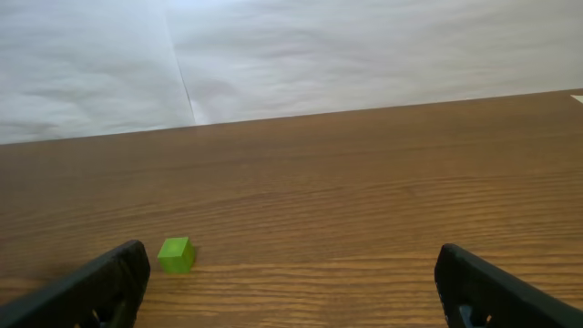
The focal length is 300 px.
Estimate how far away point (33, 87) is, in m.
0.624
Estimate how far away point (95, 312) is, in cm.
7.4
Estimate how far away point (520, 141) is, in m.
0.460
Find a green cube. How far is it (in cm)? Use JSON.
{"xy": [177, 254], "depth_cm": 31.4}
